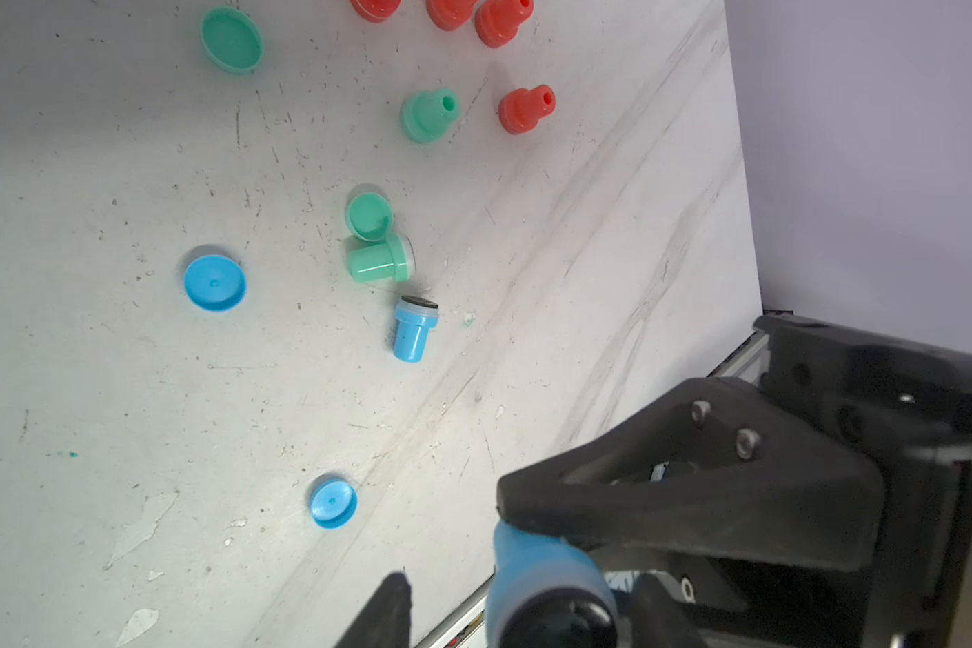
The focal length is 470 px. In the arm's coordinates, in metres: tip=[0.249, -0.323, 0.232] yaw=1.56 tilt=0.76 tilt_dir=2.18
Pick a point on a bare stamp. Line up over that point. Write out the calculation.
Bare stamp: pixel (539, 571)
Spot straight below the gripper: (528, 599)
Gap right in the image ≈ 0.000 m
Gap up in the image ≈ 0.006 m
Image right, in the arm's axes = (cos(yaw), sin(yaw)) = (cos(1.56), sin(1.56)) = (0.011, 1.000)
Image up, in the arm's axes = (-sin(yaw), cos(yaw)) = (-1.000, 0.011)
Move = gap right · image right + gap up · image up = 0.000 · (0.011, 1.000) + 0.006 · (-1.000, 0.011) = (-0.006, 0.000) m
New position = tip + move = (0.249, -0.323) + (-0.006, 0.000) = (0.243, -0.323) m
Distance to move = √((-0.006)² + 0.000²) = 0.006 m
Lined up already (within 0.02 m)? 0.006 < 0.02, so yes
